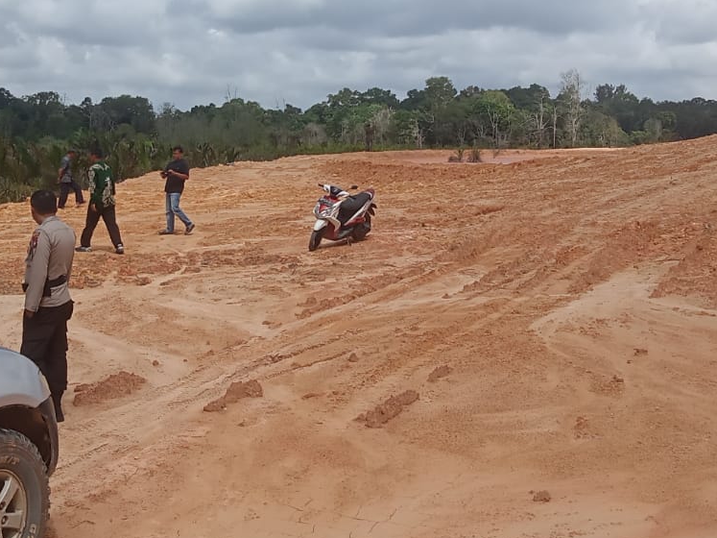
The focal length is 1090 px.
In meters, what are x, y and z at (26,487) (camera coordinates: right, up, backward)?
(-1.48, -0.97, -4.80)

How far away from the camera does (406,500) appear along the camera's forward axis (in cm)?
599

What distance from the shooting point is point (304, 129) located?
59570 millimetres

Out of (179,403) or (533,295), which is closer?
(179,403)

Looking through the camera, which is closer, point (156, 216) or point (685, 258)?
point (685, 258)

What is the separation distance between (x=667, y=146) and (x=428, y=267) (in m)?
15.6

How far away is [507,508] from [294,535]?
1.13 m

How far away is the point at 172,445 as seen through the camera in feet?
22.7

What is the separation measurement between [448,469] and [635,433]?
1.20 m

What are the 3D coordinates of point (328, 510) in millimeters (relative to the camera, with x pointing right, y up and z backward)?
(-164, -1282, -5863)

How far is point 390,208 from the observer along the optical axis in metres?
21.3

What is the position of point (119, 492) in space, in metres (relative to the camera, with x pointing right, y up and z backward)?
(-1.34, -1.25, -6.09)

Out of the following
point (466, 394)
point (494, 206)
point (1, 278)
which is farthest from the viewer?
point (494, 206)

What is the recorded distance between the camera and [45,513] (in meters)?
4.92

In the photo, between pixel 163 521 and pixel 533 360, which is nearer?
pixel 163 521

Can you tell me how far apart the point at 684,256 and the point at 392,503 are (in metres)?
6.79

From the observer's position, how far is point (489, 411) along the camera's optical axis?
7344 mm

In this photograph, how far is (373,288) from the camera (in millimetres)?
12281

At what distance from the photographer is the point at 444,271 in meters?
13.0

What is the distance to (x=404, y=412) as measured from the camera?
741 cm

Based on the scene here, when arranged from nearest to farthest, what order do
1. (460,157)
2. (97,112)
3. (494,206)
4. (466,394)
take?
(466,394), (494,206), (460,157), (97,112)

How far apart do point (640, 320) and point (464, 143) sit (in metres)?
46.3

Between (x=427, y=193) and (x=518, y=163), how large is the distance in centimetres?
766
